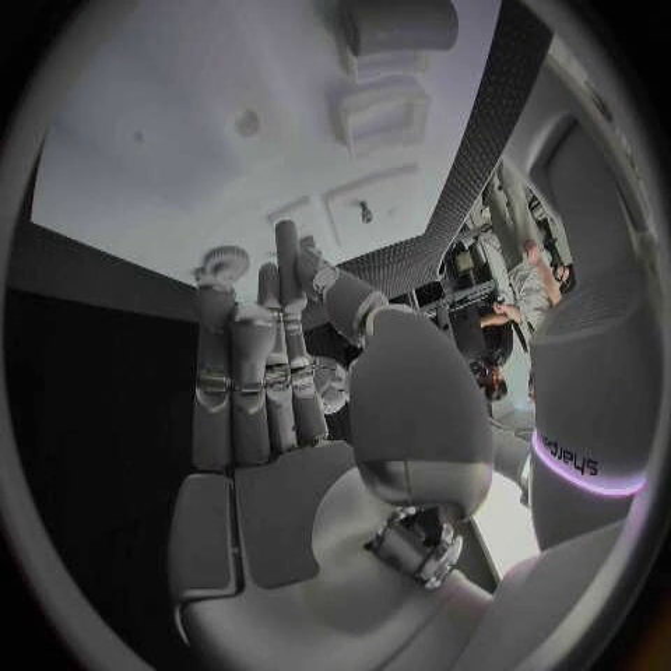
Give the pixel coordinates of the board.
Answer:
(168, 155)

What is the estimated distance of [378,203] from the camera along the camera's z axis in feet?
0.688

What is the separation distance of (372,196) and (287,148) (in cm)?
11.4

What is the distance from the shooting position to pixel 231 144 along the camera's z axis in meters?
0.100

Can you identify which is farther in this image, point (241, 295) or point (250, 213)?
point (241, 295)

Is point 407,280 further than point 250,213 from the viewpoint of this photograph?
Yes

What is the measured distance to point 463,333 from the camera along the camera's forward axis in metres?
1.125

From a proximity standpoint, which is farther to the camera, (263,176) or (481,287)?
(481,287)

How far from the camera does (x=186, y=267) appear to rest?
19.9 centimetres

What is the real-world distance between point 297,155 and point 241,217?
81 mm

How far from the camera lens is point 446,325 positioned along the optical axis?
113.9 centimetres

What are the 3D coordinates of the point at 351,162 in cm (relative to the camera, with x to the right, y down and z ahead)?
(2.0, -13.2, 15.1)

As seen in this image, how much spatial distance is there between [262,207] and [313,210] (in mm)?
59

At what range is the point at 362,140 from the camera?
0.130 meters

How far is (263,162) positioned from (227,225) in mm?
75

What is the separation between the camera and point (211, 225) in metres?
0.163

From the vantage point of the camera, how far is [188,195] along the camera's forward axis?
118mm

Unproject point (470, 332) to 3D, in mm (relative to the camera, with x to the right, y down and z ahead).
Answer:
(984, -11, 1108)
